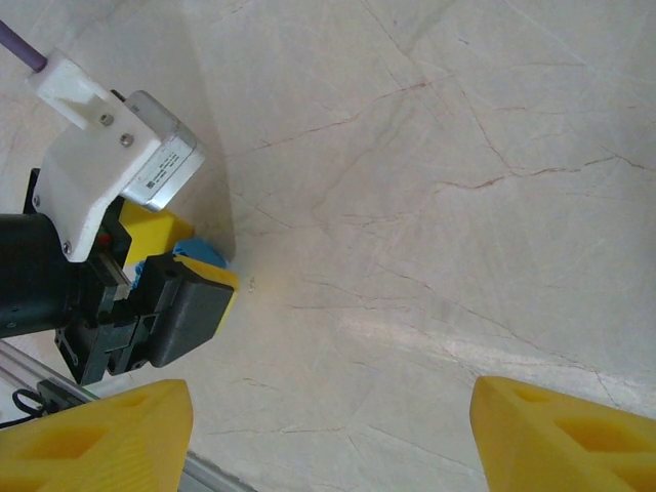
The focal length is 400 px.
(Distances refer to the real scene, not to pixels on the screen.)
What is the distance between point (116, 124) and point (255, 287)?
0.13 m

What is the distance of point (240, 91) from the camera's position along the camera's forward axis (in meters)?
0.24

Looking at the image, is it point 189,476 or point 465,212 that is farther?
point 189,476

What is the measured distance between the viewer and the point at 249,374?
283 millimetres

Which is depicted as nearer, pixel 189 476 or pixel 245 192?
pixel 245 192

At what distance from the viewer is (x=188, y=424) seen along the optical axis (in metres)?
0.09

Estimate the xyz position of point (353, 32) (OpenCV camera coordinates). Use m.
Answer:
(0.015, -0.106, 0.196)

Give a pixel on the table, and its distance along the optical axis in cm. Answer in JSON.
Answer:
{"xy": [461, 154], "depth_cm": 17.9}

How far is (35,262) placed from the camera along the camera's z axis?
171 millimetres

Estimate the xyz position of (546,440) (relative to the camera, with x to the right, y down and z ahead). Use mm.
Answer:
(36, 31, 63)

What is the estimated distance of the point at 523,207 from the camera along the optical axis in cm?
16.9

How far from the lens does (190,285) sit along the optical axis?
0.20 meters

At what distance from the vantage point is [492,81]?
167 mm

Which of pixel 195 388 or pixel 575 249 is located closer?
pixel 575 249

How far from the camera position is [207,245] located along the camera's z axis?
27.4cm

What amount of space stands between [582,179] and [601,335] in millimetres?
63

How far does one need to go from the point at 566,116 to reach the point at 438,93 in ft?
0.17

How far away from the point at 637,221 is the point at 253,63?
204mm
